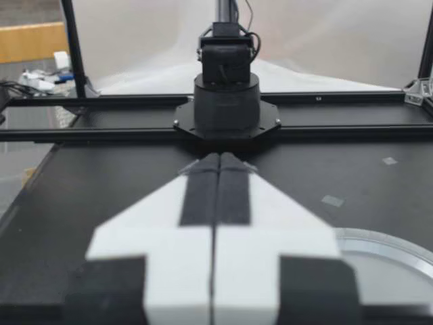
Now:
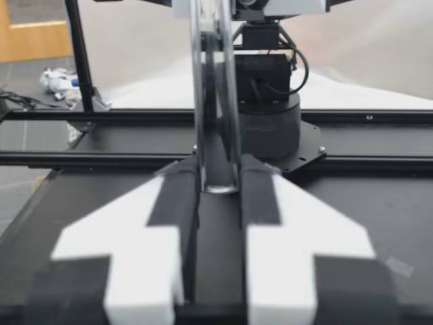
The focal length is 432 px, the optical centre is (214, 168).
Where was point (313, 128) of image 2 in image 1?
[271, 106]
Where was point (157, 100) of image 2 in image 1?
[140, 88]
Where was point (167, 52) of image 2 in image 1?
[148, 46]
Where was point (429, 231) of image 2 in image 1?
[358, 177]
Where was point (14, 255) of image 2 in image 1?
[34, 203]
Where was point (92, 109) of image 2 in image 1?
[84, 95]
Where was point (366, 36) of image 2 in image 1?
[316, 31]
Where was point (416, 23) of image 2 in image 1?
[356, 20]
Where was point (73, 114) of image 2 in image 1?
[68, 100]
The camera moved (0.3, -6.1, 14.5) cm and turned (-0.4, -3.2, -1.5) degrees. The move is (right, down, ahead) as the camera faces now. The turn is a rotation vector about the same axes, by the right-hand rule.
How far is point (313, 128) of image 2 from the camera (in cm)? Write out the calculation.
Same point in image 1: (271, 106)
Lens distortion: small
Corrected for the turn = (271, 106) rotated by (0.4, 3.2, 1.5) degrees = (297, 104)
Parallax in y = 104 − 128 = -24 px
Pixels from centre = 104 − 168 = -64 px
Depth = (focal length × move down − pixels from centre × move ahead) / parallax = (432 × (-6.1) − (-64) × 14.5) / (-24) = (-2635.2 − (-928)) / (-24) = -1707.2 / (-24) = 71.1 cm
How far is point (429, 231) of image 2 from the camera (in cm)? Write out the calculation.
Same point in image 1: (358, 177)
Lens distortion: small
Corrected for the turn = (358, 177) rotated by (0.4, 3.2, 1.5) degrees = (385, 178)
Parallax in y = 178 − 231 = -53 px
Pixels from centre = 178 − 168 = 10 px
Depth = (focal length × move down − pixels from centre × move ahead) / parallax = (432 × (-6.1) − 10 × 14.5) / (-53) = (-2635.2 − 145) / (-53) = -2780.2 / (-53) = 52.5 cm
